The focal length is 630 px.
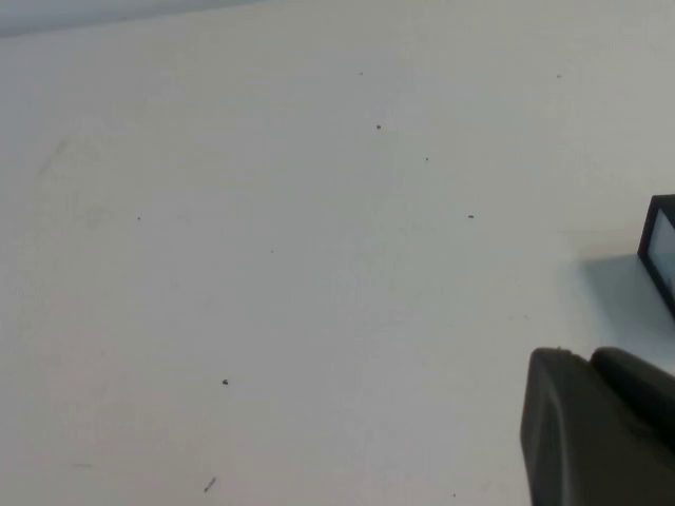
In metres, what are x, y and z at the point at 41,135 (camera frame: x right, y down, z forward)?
(-0.217, -0.094, 0.478)

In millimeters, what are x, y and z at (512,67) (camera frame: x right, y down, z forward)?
(125, -136, 449)

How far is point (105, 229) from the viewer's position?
391 millimetres

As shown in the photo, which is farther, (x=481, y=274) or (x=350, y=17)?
(x=350, y=17)

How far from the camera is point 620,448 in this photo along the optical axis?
7.0 centimetres

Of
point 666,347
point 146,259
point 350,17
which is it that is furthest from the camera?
point 350,17

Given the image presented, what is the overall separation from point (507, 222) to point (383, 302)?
0.083 metres

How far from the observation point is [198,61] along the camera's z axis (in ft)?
1.714

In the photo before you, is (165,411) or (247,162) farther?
(247,162)

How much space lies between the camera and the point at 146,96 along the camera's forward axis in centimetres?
49.6

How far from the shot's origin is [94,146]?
0.459 meters

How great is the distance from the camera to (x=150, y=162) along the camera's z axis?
434 mm

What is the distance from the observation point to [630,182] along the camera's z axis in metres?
0.348

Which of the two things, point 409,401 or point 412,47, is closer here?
point 409,401

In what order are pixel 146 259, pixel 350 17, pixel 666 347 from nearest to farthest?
pixel 666 347, pixel 146 259, pixel 350 17

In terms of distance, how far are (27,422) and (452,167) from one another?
26.4 cm

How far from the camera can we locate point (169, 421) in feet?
0.934

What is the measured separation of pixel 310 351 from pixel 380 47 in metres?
0.291

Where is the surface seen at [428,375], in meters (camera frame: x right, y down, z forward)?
(0.042, 0.050, 0.280)

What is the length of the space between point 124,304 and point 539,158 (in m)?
0.248

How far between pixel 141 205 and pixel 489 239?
0.706 feet

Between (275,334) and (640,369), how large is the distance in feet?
0.739

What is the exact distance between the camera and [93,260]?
0.372m
